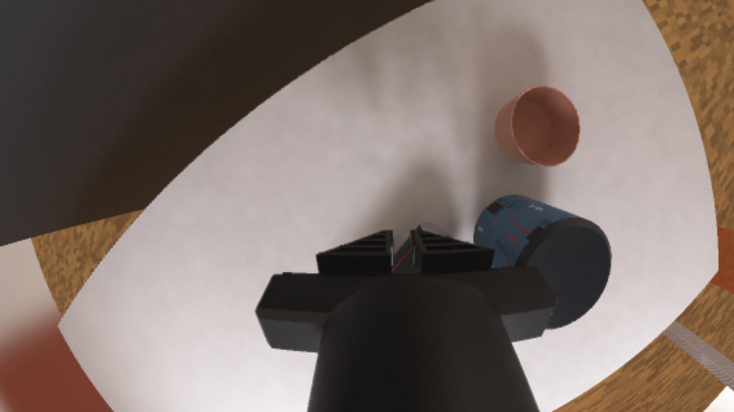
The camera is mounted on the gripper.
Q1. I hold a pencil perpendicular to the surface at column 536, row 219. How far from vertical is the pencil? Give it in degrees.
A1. 90

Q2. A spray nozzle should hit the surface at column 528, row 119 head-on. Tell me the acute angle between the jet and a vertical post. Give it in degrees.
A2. 0

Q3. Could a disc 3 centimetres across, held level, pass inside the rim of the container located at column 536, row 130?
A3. Yes.

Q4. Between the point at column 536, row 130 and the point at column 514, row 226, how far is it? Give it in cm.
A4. 11

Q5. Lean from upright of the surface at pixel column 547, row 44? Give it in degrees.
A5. 90

